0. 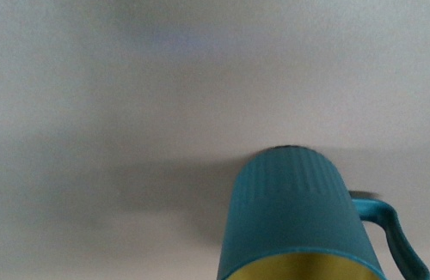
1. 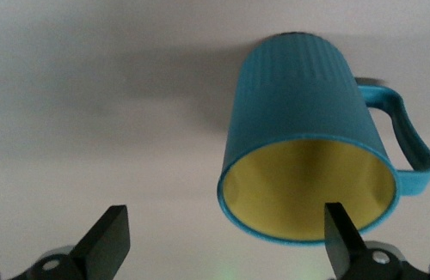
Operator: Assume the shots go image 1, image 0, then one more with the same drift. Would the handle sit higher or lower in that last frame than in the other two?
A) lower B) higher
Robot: A) lower
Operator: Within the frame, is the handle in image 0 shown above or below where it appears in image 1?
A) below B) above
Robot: A) below
